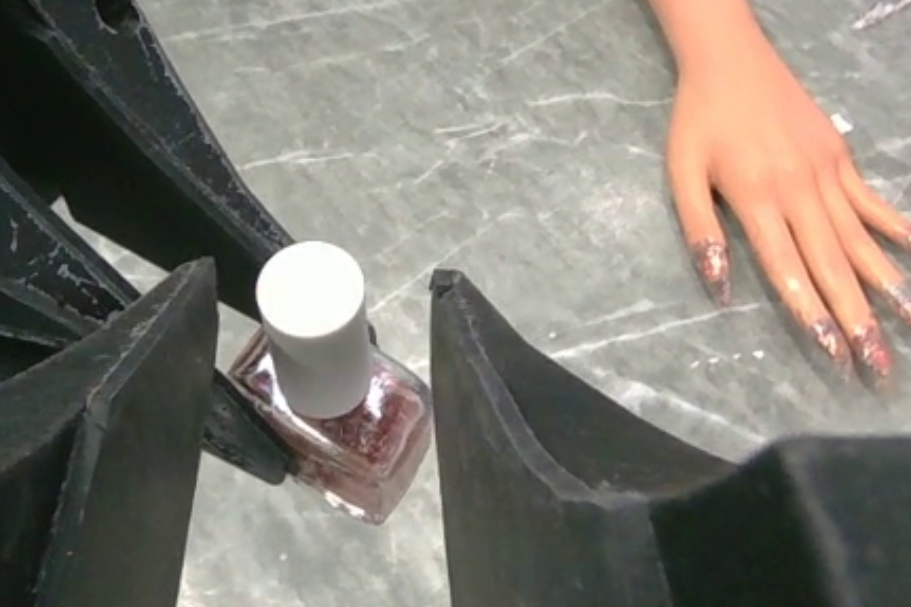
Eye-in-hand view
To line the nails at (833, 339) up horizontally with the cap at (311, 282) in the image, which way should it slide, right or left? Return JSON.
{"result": "left"}
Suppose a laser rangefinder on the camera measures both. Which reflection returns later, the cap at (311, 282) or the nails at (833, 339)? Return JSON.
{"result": "the nails"}
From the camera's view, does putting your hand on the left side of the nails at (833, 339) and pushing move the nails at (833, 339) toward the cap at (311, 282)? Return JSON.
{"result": "no"}
